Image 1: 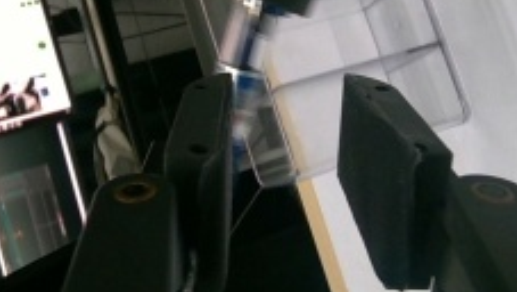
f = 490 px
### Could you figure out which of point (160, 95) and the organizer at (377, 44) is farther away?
Looks like point (160, 95).

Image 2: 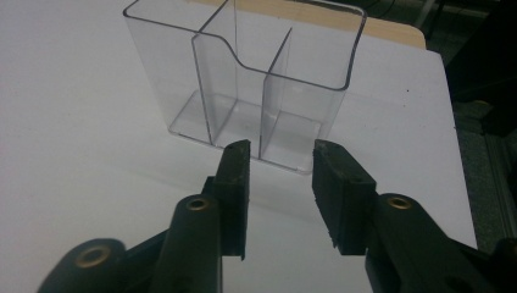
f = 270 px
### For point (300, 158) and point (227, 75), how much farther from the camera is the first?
Something like 3.8 cm.

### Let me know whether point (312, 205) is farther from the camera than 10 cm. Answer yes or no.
yes

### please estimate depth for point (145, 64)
Around 17.0 cm.

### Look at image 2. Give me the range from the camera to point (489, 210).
The camera is 83.9 cm from point (489, 210).

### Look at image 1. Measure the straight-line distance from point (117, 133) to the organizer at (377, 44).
86.9 cm or so.

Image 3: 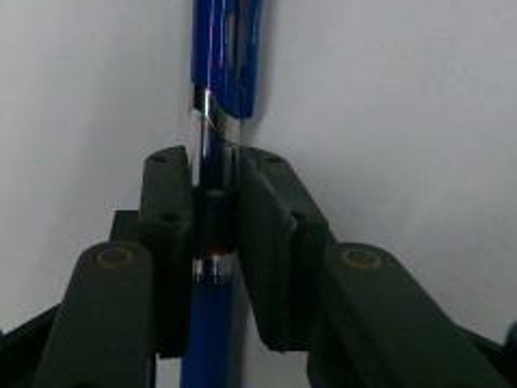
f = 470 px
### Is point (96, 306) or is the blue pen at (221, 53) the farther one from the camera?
I'd go with the blue pen at (221, 53).

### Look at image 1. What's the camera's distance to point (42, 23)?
Depth: 134.0 cm.

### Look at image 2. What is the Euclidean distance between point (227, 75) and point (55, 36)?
It's about 27.8 cm.

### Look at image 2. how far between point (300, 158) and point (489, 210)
98.0 cm

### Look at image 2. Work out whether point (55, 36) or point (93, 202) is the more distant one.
I think point (55, 36).

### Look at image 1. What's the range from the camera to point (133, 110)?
105.8 cm.

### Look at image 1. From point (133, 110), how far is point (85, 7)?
I'd say 30.2 cm.

